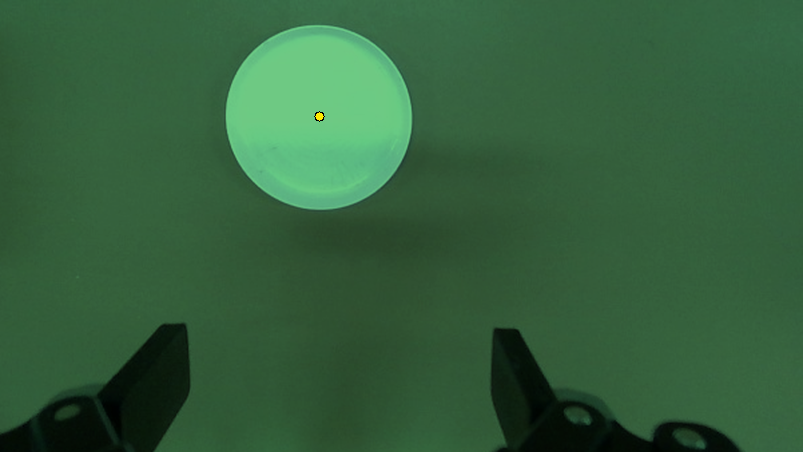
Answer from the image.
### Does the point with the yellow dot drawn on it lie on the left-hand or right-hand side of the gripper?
left

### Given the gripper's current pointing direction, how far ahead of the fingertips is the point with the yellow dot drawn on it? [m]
0.371 metres

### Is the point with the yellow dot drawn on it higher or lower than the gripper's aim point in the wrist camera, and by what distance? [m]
0.053 metres up

